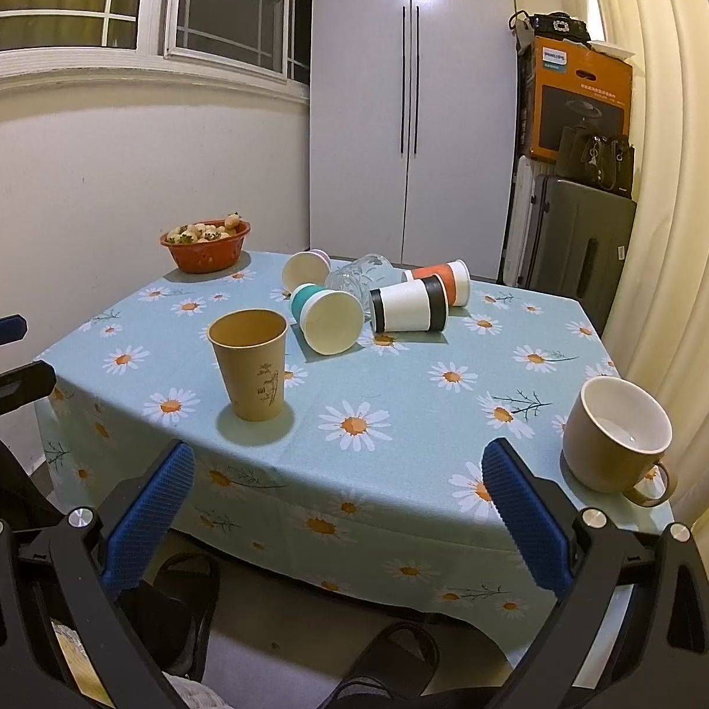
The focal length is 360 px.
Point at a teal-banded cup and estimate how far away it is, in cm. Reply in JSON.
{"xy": [328, 316], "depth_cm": 40.1}
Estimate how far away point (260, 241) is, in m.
1.497
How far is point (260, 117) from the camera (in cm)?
123.7
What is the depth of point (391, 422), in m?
0.326
